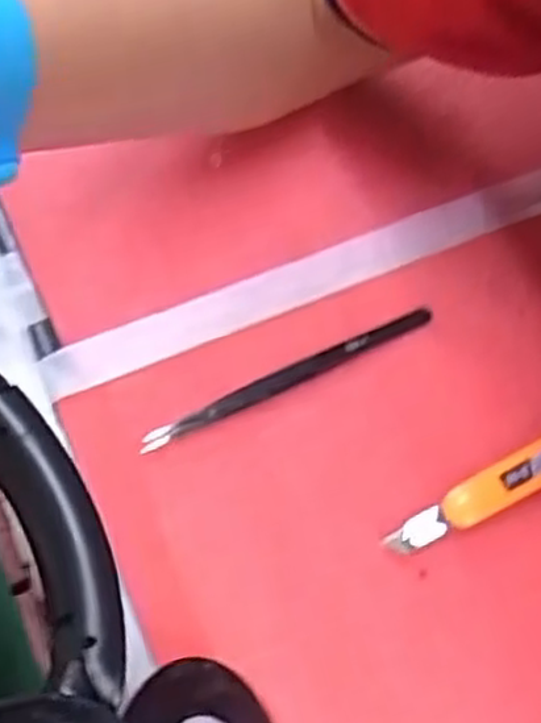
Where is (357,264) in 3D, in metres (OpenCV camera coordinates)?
(0.038, -0.042, 0.417)

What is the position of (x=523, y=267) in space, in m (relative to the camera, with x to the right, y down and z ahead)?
(0.113, -0.041, 0.427)

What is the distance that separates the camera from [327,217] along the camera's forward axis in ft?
1.38

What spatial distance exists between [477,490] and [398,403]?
0.157ft

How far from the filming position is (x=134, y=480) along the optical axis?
0.37m

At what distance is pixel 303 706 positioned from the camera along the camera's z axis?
0.34 meters

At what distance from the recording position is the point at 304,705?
0.34m

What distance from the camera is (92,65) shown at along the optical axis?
0.31 meters

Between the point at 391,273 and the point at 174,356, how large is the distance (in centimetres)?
10.3

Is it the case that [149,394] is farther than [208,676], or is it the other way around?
[149,394]

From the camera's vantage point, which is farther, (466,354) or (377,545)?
(466,354)

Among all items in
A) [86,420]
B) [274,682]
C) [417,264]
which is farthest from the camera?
[417,264]

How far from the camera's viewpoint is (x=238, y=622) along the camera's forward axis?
34.9 cm

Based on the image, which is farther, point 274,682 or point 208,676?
point 274,682

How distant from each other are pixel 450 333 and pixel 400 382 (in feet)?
0.11

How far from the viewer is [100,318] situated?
393 millimetres

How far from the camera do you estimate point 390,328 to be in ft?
1.32

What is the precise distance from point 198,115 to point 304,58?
0.186 ft

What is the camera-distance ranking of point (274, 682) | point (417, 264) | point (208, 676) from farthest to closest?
point (417, 264) > point (274, 682) > point (208, 676)

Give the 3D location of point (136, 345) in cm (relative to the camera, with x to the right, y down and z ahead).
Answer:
(-5.6, -0.6, 39.0)

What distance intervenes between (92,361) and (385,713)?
18.3 centimetres

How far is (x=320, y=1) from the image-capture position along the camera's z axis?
0.37 metres

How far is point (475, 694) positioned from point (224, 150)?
0.25 meters
